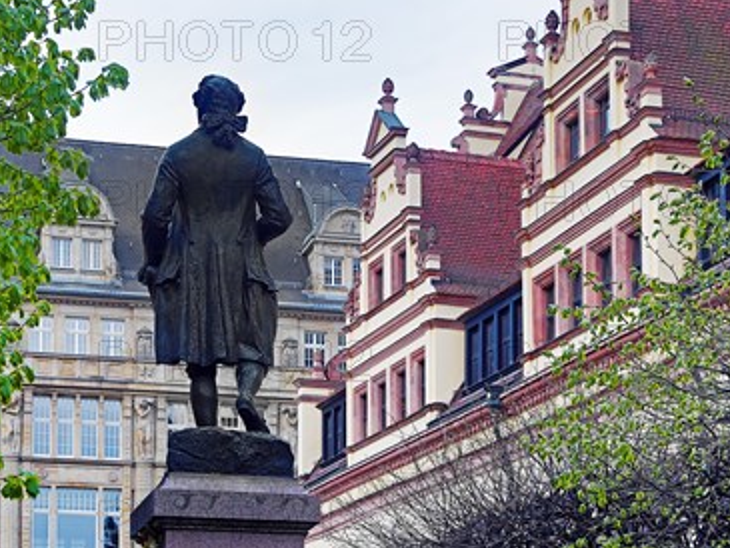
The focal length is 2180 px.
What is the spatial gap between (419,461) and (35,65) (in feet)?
97.1

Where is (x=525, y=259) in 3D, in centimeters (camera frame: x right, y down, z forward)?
(315, -30, 4309)

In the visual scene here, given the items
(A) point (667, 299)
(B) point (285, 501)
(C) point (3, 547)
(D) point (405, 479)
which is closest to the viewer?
(B) point (285, 501)

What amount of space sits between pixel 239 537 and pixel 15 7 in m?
6.75

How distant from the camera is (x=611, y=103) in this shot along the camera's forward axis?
39.0m

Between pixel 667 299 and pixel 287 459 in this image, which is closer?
pixel 287 459

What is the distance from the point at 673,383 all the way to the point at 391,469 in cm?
2997

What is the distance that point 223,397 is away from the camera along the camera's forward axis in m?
75.3

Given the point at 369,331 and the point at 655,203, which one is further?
the point at 369,331

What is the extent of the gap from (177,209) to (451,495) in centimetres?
2059

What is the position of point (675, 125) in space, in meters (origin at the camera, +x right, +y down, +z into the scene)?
(5.24, -2.52, 37.01)

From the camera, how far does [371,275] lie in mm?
52347

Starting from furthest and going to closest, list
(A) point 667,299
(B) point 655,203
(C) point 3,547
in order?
(C) point 3,547, (B) point 655,203, (A) point 667,299

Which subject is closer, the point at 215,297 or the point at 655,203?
the point at 215,297

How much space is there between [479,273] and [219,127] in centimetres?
3446

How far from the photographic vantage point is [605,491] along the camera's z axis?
20241 millimetres

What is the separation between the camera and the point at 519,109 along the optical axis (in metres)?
55.5

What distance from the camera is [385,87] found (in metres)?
51.8

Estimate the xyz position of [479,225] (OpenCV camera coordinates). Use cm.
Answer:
(262, -113, 5026)

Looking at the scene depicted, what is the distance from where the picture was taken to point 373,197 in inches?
2053

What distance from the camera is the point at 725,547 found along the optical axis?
65.9 ft

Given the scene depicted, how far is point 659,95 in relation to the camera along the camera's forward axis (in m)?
37.2

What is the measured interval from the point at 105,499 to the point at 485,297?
32.1 metres
